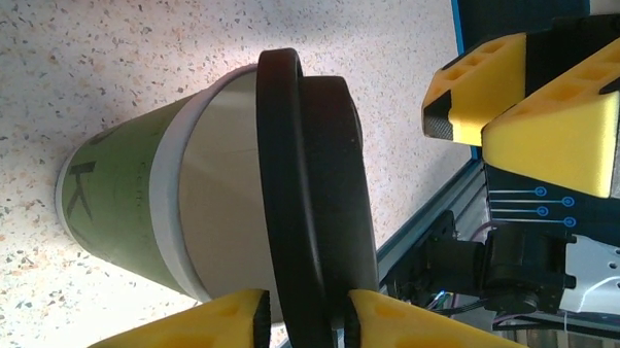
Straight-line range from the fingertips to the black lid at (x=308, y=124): 4 cm.
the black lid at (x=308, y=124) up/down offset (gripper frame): Up: 4 cm.
